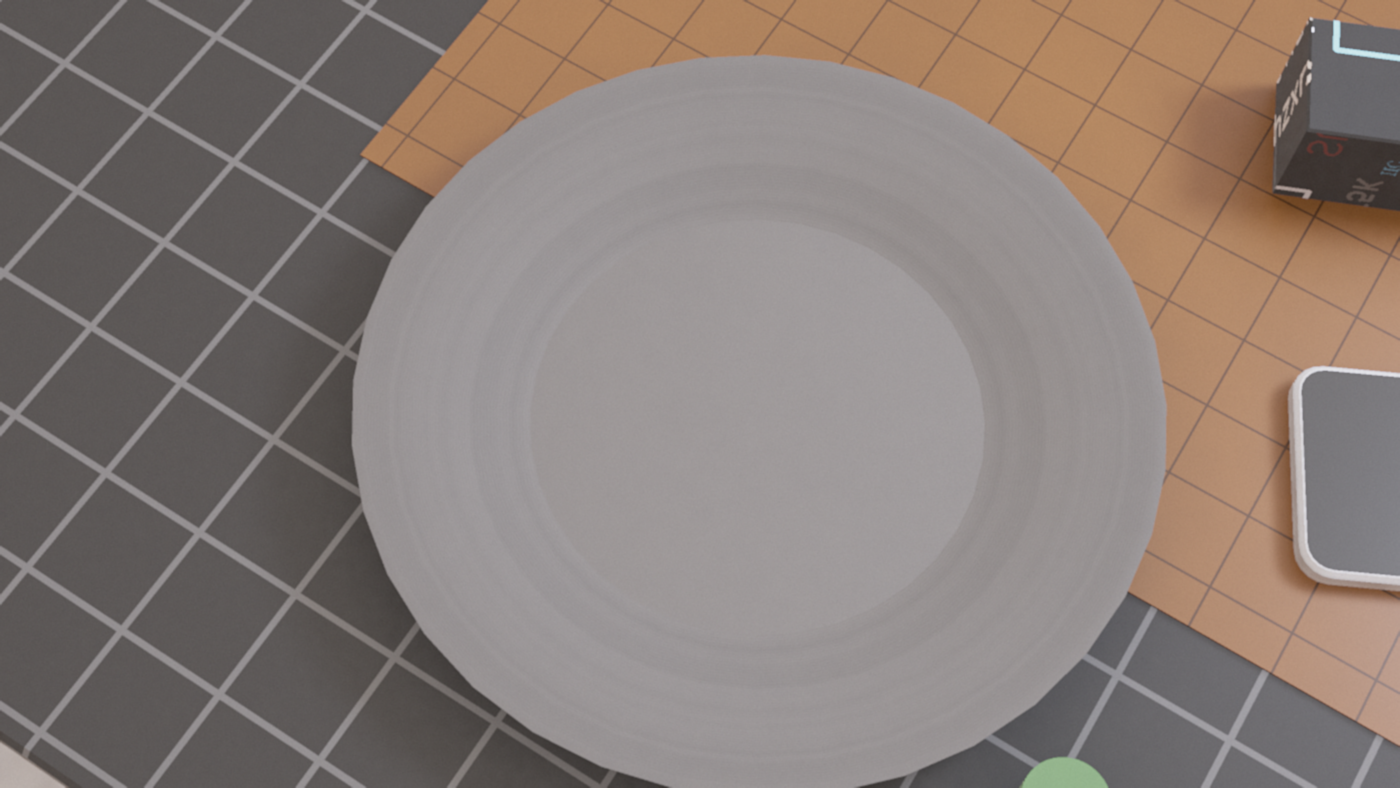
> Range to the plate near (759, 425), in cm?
about 57.1 centimeters
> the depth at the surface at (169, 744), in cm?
about 53.3 centimeters
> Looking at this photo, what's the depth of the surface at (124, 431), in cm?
about 57.4 centimeters
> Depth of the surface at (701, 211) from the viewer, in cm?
about 60.1 centimeters
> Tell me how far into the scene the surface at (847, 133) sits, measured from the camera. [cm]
about 60.3 centimeters
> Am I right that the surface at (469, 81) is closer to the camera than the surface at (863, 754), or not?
no
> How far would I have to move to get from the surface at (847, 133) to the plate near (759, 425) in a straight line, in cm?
about 10.2 centimeters
